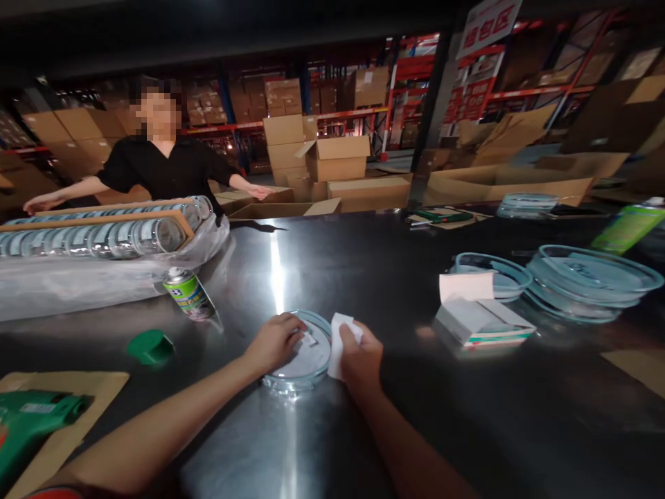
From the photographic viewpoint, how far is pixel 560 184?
1.502 meters

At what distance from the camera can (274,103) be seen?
545.5 cm

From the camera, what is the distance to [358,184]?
79.60 inches

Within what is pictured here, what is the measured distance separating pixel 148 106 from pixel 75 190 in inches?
24.37

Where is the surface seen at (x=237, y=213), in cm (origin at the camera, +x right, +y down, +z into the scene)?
(-100.7, -51.4, 215.0)

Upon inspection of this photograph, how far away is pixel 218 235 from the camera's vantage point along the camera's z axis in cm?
77.5

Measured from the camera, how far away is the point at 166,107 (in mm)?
939

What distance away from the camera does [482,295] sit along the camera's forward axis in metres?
0.522

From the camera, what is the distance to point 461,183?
1.599m

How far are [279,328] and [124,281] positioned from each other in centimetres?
45.4

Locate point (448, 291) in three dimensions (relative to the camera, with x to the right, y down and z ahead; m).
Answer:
(0.222, 0.110, 0.503)

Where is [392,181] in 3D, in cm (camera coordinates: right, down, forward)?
(50.4, -79.5, 208.2)

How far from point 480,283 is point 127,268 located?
0.817 metres

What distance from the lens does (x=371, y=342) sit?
35.2cm

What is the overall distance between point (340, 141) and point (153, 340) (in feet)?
7.506

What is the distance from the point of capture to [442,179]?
68.75 inches

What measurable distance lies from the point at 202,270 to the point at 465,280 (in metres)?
0.713
